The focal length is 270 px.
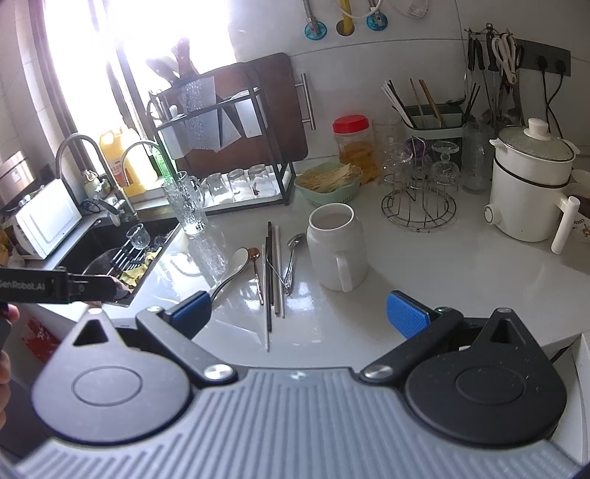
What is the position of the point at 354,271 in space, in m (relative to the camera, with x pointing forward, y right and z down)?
(0.402, 0.084, 0.068)

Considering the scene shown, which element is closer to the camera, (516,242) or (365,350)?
(365,350)

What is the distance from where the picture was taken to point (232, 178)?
71.3cm

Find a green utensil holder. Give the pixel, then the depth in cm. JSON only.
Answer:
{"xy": [433, 120], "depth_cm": 56.5}

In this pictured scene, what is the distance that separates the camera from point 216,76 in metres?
0.55

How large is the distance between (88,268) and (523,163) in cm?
144.8

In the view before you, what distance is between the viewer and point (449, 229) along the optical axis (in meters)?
0.47

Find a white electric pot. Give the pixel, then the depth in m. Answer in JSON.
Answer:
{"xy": [527, 188], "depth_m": 0.331}

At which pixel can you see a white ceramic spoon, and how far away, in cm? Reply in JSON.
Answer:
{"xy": [232, 271], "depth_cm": 52.1}

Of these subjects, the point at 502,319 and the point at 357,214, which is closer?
the point at 502,319

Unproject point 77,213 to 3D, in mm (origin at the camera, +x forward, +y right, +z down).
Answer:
(1015, -1093, -60)

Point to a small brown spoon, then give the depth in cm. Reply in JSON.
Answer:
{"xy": [255, 269], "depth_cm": 51.7}

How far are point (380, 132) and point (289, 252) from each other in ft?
1.15

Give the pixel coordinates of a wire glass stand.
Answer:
(419, 205)

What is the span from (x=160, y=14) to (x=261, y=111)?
51.6cm

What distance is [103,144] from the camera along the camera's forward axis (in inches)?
33.22

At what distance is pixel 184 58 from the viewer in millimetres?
489

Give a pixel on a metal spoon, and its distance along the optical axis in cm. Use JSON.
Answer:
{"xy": [295, 240], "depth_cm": 55.7}

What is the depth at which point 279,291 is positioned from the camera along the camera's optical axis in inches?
18.10

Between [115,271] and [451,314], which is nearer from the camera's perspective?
[451,314]

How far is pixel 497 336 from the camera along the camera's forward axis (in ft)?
0.23

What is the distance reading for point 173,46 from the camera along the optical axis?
0.47 metres

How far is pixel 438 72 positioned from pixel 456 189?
319 millimetres
